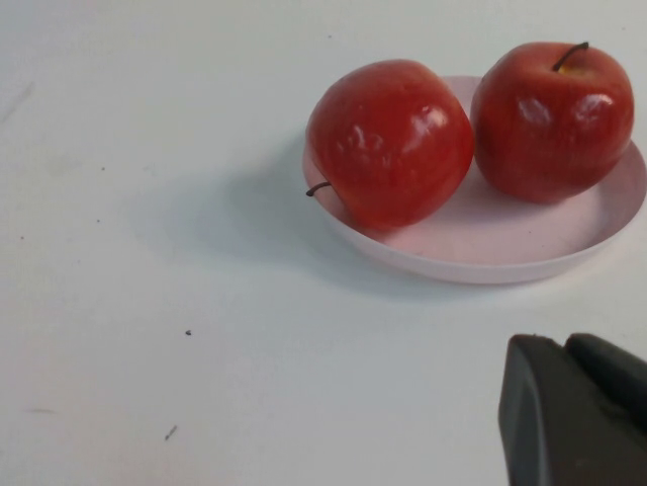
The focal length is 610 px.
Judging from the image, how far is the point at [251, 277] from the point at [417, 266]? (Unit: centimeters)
Approx. 8.4 cm

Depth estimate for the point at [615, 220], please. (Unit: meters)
Approx. 0.316 m

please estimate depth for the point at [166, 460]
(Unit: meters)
Approx. 0.240 m

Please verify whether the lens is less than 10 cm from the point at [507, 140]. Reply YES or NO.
NO

